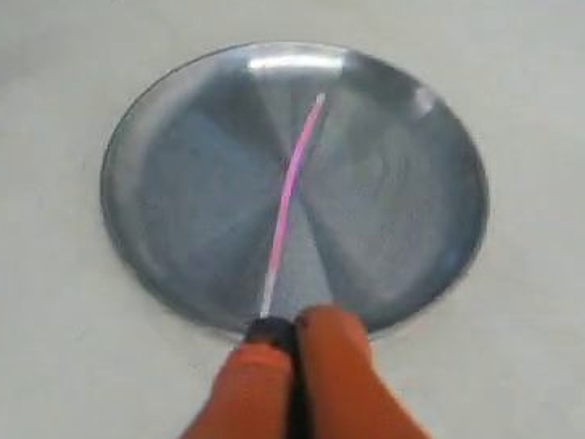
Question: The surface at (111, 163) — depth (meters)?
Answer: ~0.54 m

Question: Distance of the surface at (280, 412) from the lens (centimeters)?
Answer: ~9 cm

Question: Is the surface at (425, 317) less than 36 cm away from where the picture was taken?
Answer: No

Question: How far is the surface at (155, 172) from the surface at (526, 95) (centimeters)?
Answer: ~30 cm

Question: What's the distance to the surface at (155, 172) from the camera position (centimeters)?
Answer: ~54 cm

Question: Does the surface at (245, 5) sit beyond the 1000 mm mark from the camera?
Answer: No

